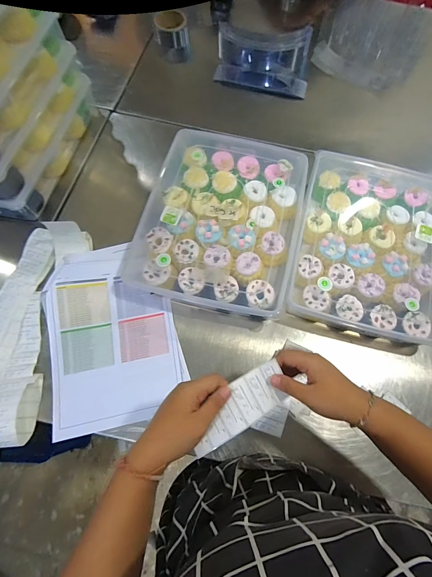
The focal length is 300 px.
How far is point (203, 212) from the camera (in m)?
0.57
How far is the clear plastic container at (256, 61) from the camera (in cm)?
82.0
